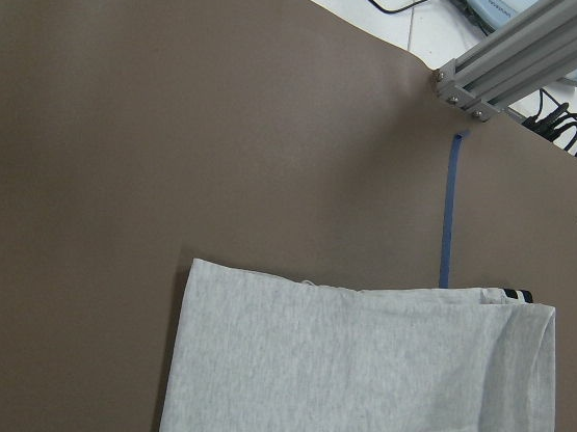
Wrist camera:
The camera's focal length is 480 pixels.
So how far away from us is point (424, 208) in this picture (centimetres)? 42.4
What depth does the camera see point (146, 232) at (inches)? 12.1
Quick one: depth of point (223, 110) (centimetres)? 35.7
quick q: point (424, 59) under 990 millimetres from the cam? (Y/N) Y
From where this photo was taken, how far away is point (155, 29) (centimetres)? 34.9
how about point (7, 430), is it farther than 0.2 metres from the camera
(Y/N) Y
